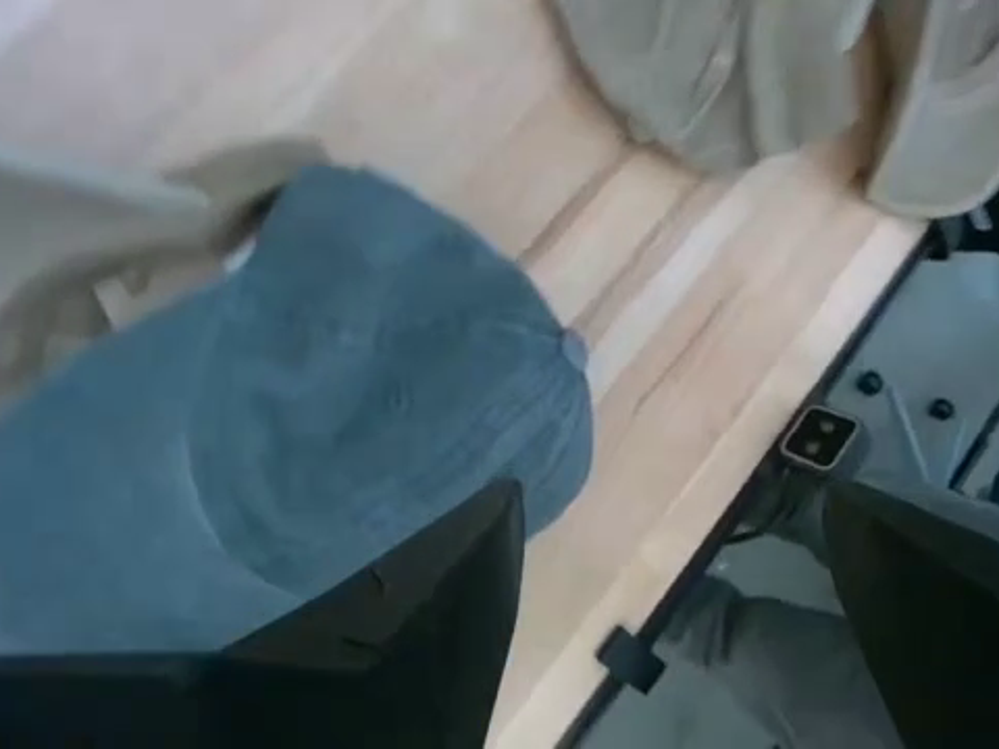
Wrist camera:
1. how much left or right till im lined up with the grey hat @ column 261, row 433
Tell me briefly.
It's 0.125 metres to the left.
2. Whether the fabric @ column 725, row 75 is to the gripper's right.
yes
3. Let me know the depth of the fabric @ column 725, row 75. Tell me briefly.
That's 0.378 metres.
4. How much approach distance remains between the fingertips and the grey hat @ column 261, row 433? Tell me briefly.
0.109 metres forward.
